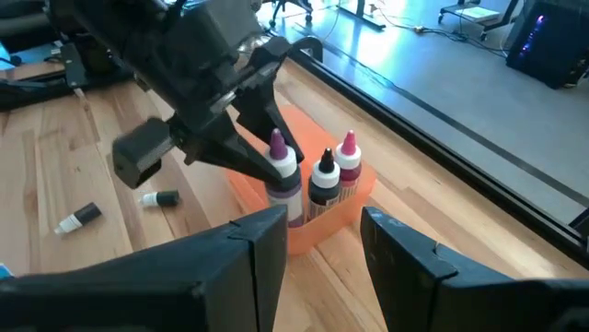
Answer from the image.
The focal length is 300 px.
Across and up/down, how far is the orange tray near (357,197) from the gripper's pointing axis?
5.2 cm to the right, 9.0 cm down
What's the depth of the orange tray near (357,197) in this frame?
32.8 cm
